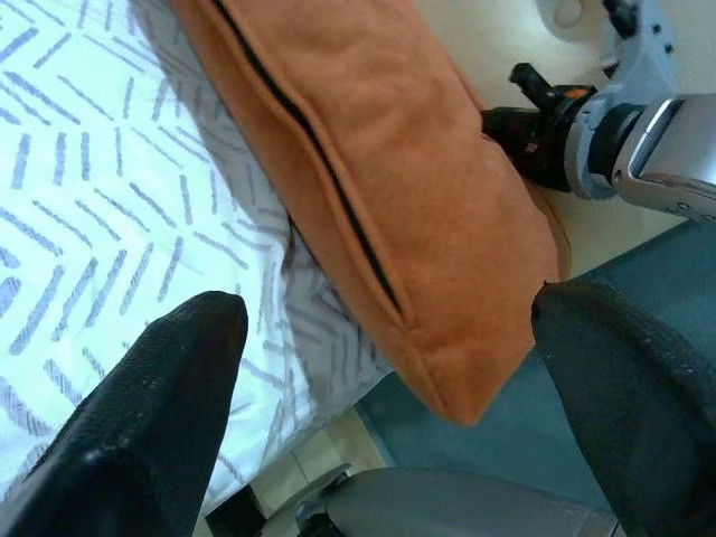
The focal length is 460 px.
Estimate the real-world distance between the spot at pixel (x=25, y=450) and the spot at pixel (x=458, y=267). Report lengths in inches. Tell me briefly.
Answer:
Close to 7.4 inches.
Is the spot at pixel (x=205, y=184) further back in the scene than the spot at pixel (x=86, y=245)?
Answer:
Yes.
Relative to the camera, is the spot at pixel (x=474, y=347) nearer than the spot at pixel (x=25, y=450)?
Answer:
No.
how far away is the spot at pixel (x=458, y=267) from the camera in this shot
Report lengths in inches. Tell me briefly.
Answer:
8.5 inches or so.
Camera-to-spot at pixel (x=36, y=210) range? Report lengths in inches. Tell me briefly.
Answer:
Somewhere near 7.8 inches.
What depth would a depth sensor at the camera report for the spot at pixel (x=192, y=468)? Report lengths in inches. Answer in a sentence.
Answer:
I'd estimate 2.9 inches.
